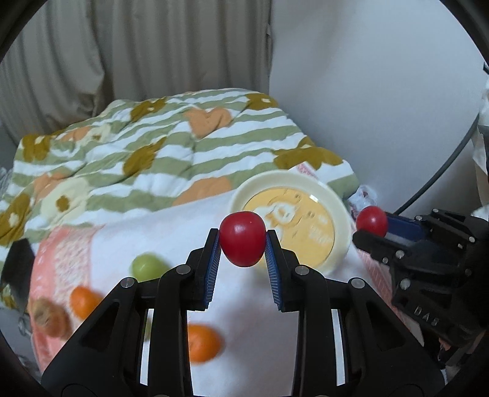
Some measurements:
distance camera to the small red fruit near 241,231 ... 0.105 meters
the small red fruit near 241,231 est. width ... 0.027 meters
